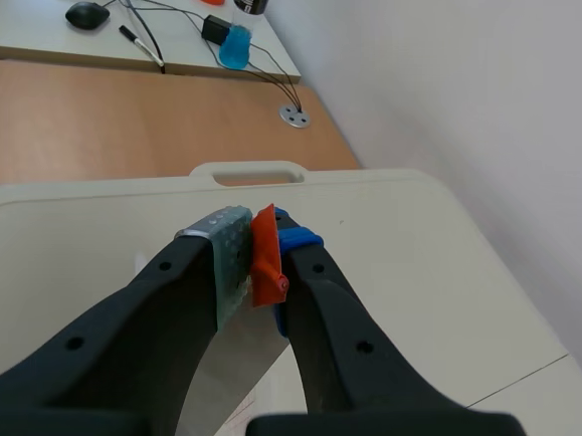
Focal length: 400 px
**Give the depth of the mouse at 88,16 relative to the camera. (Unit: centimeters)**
75.6

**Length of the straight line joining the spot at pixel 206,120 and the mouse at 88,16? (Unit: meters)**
0.311

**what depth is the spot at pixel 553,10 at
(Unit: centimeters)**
49.6

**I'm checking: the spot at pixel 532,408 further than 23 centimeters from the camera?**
Yes.

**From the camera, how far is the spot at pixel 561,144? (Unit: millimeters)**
514

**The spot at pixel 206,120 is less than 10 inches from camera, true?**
No.

